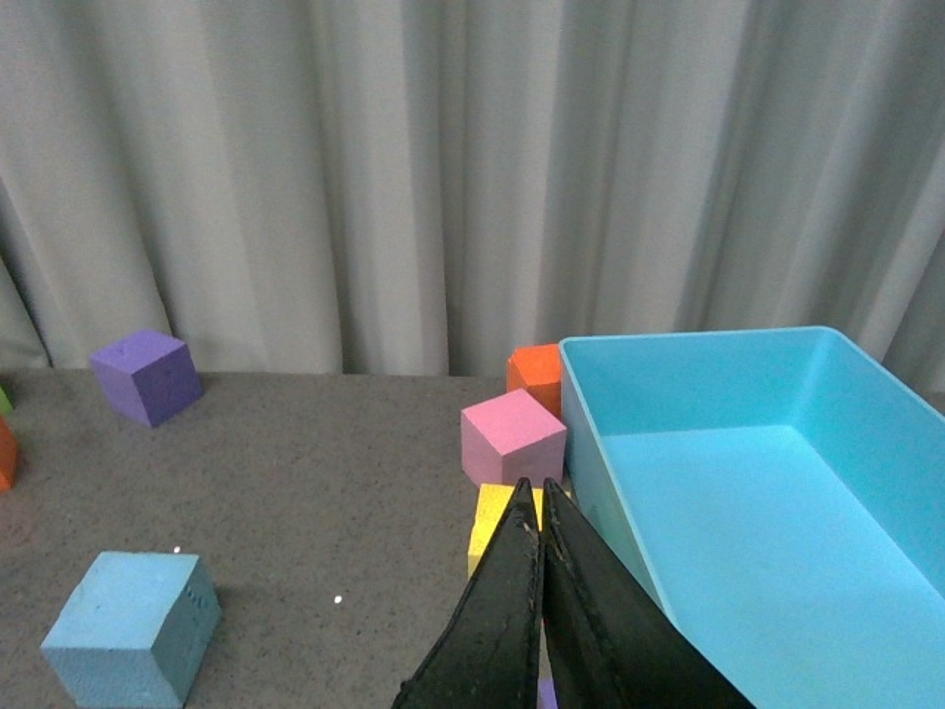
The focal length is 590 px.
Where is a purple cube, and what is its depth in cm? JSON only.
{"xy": [145, 372], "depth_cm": 52.2}
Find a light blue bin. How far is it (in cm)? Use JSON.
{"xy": [759, 471], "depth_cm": 48.7}
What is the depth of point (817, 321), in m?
0.61
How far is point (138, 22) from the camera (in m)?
0.46
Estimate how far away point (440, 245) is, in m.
0.56
